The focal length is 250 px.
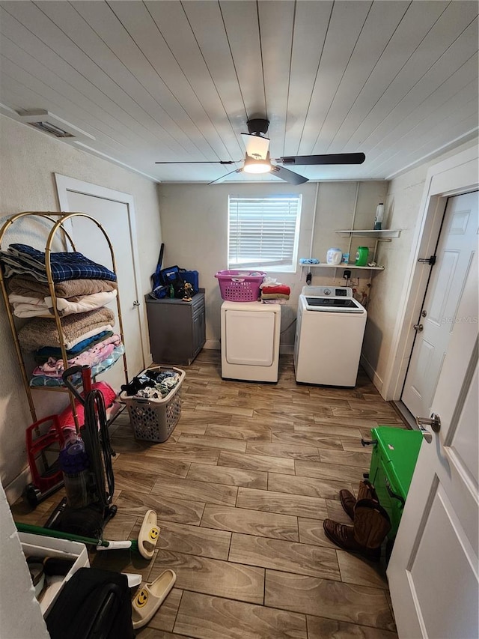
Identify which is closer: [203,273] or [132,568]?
[132,568]

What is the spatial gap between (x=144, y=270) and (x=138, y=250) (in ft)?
0.84

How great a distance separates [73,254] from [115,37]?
1.19 meters

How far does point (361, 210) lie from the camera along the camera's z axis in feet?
10.1

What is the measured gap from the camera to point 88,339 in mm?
1651

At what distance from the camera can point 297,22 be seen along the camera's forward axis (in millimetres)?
804

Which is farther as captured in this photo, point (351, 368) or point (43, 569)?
point (351, 368)

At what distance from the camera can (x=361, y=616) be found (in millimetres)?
1125

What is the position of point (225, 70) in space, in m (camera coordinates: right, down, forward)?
(-0.06, -1.03, 1.05)

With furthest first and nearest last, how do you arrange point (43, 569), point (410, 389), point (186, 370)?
point (186, 370)
point (410, 389)
point (43, 569)

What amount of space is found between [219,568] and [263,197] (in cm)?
343

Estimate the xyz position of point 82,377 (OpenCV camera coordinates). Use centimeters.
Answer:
(-86, 32, 139)

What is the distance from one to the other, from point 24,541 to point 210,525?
0.88 metres

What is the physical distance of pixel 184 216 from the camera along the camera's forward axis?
3338mm

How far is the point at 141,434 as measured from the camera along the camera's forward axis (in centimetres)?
205

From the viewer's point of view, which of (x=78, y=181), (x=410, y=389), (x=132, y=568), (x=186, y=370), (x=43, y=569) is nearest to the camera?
(x=43, y=569)

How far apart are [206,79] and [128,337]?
2330 millimetres

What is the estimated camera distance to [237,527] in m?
1.46

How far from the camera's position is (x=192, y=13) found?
780 mm

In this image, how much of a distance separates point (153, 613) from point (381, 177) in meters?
3.84

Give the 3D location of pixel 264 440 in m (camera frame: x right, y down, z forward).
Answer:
(0.21, 1.00, 2.10)

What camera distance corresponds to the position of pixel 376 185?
9.73ft
